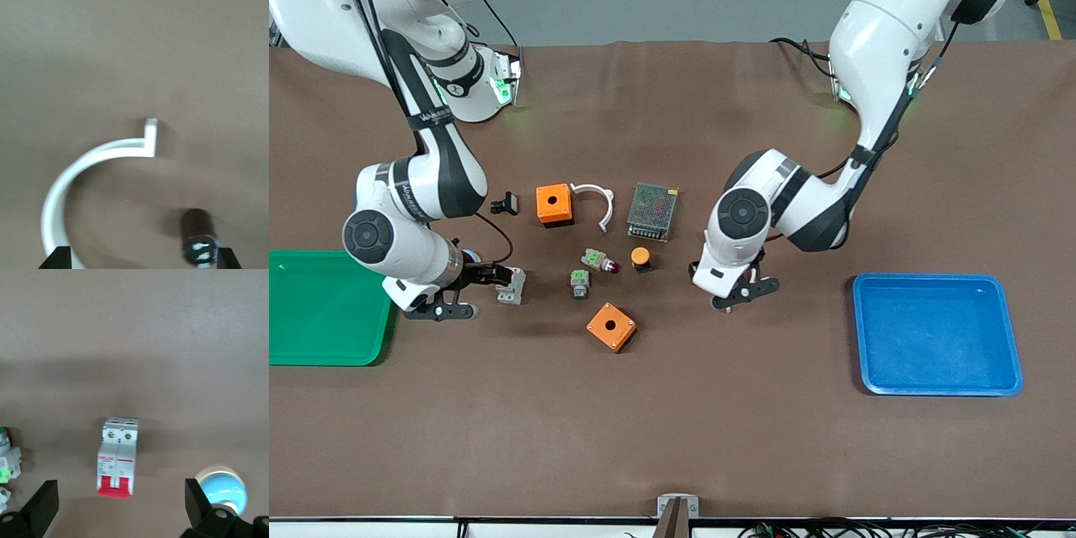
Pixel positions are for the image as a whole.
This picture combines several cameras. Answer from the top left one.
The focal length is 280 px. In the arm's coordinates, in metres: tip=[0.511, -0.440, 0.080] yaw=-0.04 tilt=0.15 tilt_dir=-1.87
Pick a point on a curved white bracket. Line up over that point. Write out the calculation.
Curved white bracket: at (59, 215)
Going straight down, the gripper lands at: (153, 207)
Gap right in the picture ≈ -0.084 m
Gap up in the picture ≈ -0.004 m
Picture right, in the arm's axes = (cos(yaw), sin(yaw)) = (cos(-0.04), sin(-0.04)) = (0.999, -0.040)
Picture up, in the arm's axes = (-sin(yaw), cos(yaw)) = (0.040, 0.999)
Move = gap right * picture right + gap up * picture up = -0.084 * (0.999, -0.040) + (-0.004) * (0.040, 0.999) = (-0.084, -0.001) m
Goal = tip + move = (0.511, -0.440) + (-0.084, -0.001) = (0.427, -0.441) m
Distance to move = sqrt((-0.084)^2 + (-0.001)^2) = 0.084 m
Lined up before the move (within 0.02 m)? 0.084 >= 0.02, so no
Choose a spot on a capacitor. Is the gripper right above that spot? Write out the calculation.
Capacitor: at (199, 236)
Going straight down, the gripper lands at: (153, 207)
Gap right in the picture ≈ 0.036 m
Gap up in the picture ≈ -0.005 m
Picture right, in the arm's axes = (cos(yaw), sin(yaw)) = (cos(-0.04), sin(-0.04)) = (0.999, -0.040)
Picture up, in the arm's axes = (-sin(yaw), cos(yaw)) = (0.040, 0.999)
Move = gap right * picture right + gap up * picture up = 0.036 * (0.999, -0.040) + (-0.005) * (0.040, 0.999) = (0.036, -0.006) m
Goal = tip + move = (0.511, -0.440) + (0.036, -0.006) = (0.547, -0.446) m
Distance to move = sqrt(0.036^2 + (-0.006)^2) = 0.036 m
Lined up (within 0.02 m)? 0.036 >= 0.02, so no
